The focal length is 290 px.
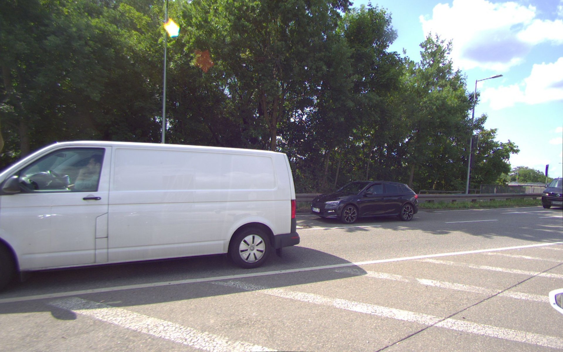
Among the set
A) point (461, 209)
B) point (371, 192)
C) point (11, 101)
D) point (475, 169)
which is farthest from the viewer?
point (475, 169)

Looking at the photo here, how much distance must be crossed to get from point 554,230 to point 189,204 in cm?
1084

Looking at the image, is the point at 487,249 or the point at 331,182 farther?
the point at 331,182

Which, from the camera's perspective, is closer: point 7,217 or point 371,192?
point 7,217

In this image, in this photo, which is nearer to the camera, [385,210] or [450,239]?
[450,239]

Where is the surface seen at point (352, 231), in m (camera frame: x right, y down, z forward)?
(1.95, 1.45, 8.14)

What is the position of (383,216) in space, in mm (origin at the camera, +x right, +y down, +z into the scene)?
(4013, 1464, 11609)

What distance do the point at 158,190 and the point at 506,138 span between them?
2874 centimetres

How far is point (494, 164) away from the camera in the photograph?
2569 centimetres

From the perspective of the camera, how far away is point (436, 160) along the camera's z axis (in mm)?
22703

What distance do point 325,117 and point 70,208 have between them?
1370 cm

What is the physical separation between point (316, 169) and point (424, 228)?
1010 centimetres

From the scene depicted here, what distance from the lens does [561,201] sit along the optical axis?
17.5 meters

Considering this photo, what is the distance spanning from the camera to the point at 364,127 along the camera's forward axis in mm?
25764

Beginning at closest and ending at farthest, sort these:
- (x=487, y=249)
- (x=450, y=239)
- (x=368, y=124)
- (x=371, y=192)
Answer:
(x=487, y=249) → (x=450, y=239) → (x=371, y=192) → (x=368, y=124)

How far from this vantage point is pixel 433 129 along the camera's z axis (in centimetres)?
2393

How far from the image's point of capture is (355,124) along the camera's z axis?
1443cm

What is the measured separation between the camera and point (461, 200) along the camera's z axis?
17029 millimetres

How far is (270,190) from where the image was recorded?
4844 mm

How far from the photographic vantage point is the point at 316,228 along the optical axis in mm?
8424

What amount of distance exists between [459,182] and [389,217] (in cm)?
1612

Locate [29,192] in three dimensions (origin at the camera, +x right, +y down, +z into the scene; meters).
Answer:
(-3.17, 0.17, 3.61)

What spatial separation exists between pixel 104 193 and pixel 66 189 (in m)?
0.45
